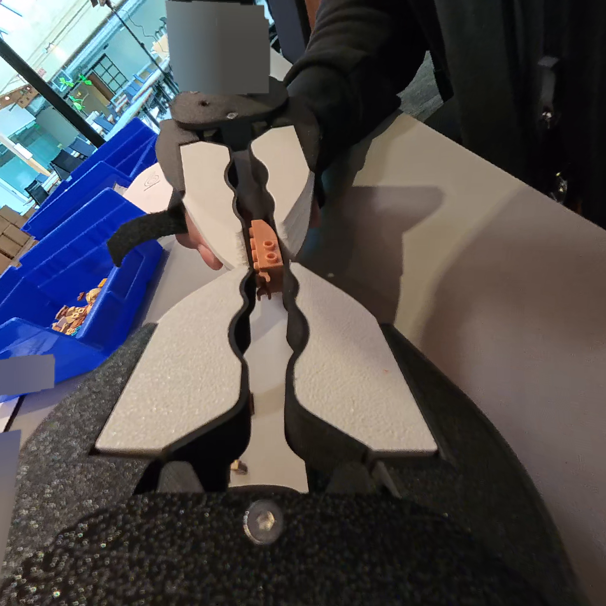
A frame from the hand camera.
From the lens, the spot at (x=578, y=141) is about 0.17 meters away.
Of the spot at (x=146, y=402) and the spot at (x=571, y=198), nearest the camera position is the spot at (x=146, y=402).
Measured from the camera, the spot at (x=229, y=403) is 0.07 meters away.
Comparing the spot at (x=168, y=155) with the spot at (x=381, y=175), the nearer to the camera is the spot at (x=168, y=155).
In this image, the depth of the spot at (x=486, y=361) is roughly 0.16 meters.
